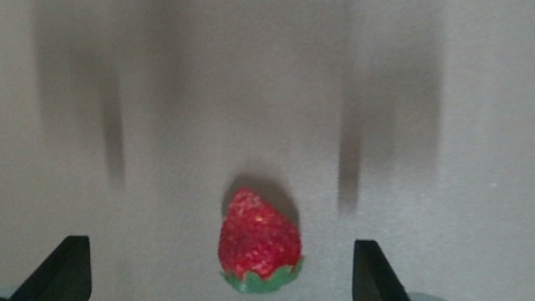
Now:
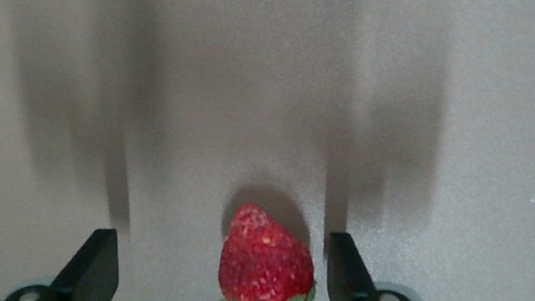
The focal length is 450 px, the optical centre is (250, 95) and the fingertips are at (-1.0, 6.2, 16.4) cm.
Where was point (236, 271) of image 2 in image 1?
[233, 245]
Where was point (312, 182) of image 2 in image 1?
[300, 169]
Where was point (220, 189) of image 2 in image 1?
[220, 175]
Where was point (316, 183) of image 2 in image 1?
[303, 170]
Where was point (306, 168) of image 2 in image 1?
[295, 157]
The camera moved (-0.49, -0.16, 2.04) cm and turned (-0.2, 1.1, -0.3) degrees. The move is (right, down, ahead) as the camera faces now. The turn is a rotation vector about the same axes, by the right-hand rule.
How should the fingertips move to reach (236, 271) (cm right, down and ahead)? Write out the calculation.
In image 1: (233, 245)
Lens distortion: small
Corrected for the turn = (233, 245) rotated by (0.2, -1.1, 0.3) degrees = (224, 243)
Parallax in y = 243 − 271 = -28 px
Pixels from centre = 243 − 95 = 148 px
Depth = (focal length × move down − pixels from centre × move ahead) / parallax = (450 × (-0.16) − 148 × 2.04) / (-28) = (-72 − 301.92) / (-28) = -373.92 / (-28) = 13.4 cm
Right of the camera = (x − centre x) × depth / focal length = (236 − 250) × 13.4 / 450 = -0.4 cm
Down from the camera = (y − centre y) × depth / focal length = (271 − 95) × 13.4 / 450 = 5.2 cm
Offset = (right, down, depth) − fingertips = (-0.4, 5.2, 13.4) − (-1.0, 6.2, 16.4) = (0.6, -1.0, -3.0) cm
Between the fingers? maybe
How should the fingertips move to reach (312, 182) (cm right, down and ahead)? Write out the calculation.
In image 1: (300, 169)
Lens distortion: small
Corrected for the turn = (300, 169) rotated by (0.2, -1.1, 0.3) degrees = (291, 167)
Parallax in x = 291 − 312 = -21 px
Pixels from centre = 291 − 250 = 41 px
Depth = (focal length × move right − pixels from centre × move ahead) / parallax = (450 × (-0.49) − 41 × 2.04) / (-21) = (-220.5 − 83.64) / (-21) = -304.14 / (-21) = 14.5 cm
Right of the camera = (x − centre x) × depth / focal length = (312 − 250) × 14.5 / 450 = 2.0 cm
Down from the camera = (y − centre y) × depth / focal length = (182 − 95) × 14.5 / 450 = 2.8 cm
Offset = (right, down, depth) − fingertips = (2.0, 2.8, 14.5) − (-1.0, 6.2, 16.4) = (3.0, -3.4, -1.9) cm
Between the fingers? no
